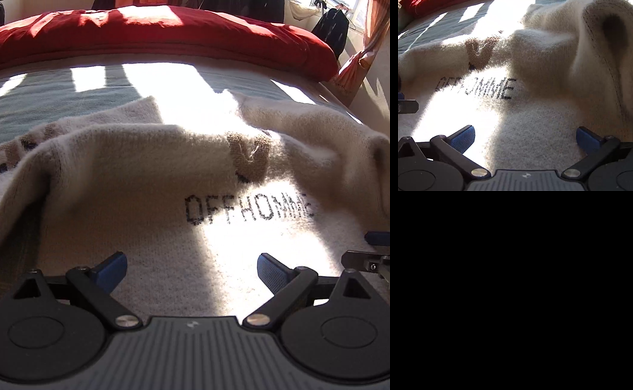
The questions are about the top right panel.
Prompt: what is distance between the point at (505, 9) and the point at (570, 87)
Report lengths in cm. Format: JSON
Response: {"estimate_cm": 38.9}

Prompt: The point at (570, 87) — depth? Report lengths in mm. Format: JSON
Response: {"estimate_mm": 174}

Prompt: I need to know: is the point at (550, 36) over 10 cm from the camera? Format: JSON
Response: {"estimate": true}

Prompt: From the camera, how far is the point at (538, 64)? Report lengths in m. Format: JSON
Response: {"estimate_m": 0.198}

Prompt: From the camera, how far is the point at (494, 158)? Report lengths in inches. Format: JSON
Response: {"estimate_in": 6.2}

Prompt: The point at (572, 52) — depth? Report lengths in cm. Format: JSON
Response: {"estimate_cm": 17.6}

